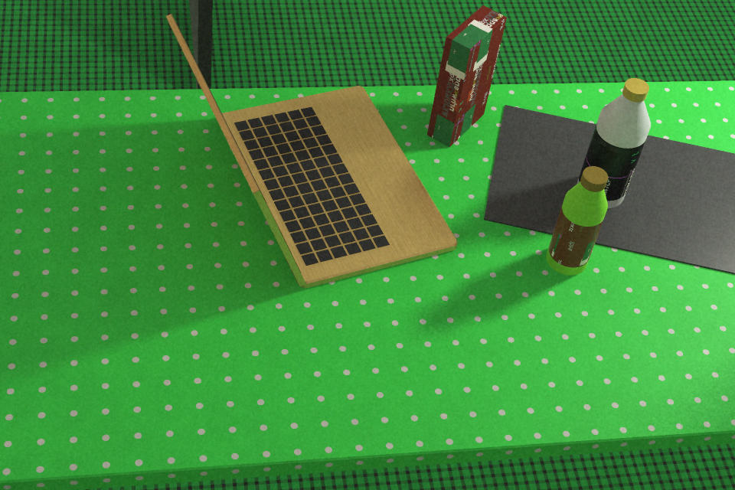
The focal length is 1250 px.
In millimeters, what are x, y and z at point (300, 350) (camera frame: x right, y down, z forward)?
(-77, 121, 1440)

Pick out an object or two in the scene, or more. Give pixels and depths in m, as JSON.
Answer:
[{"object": "bottle", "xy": [579, 223], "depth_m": 1.495}]

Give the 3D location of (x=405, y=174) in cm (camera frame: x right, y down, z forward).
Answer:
(4.9, -9.1, 163.3)

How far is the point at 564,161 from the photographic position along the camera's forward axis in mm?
1697

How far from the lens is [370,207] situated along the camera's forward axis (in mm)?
1587

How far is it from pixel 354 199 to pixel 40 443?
50.3cm

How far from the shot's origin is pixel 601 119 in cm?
156.6

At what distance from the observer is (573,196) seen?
1487mm

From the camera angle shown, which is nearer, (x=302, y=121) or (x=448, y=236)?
(x=448, y=236)

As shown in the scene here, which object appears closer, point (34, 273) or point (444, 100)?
point (34, 273)

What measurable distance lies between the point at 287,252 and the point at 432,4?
6.434 ft

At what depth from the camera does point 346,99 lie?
1.720 m

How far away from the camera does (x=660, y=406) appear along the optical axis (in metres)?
1.442

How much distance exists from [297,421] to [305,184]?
0.352 metres

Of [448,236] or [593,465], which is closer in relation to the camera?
[448,236]

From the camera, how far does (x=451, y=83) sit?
63.85 inches

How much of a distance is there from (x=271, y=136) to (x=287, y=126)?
30mm

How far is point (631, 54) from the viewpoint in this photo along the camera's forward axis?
321.9cm
